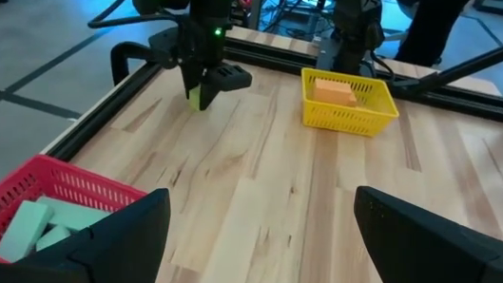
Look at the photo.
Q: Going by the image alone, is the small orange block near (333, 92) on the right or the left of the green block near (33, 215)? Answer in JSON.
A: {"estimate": "right"}
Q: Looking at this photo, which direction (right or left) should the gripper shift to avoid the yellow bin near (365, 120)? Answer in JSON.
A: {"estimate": "left"}
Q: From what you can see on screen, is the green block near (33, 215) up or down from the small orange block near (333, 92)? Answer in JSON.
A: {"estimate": "down"}
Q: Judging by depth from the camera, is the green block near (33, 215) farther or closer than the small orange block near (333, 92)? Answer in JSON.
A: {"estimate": "closer"}
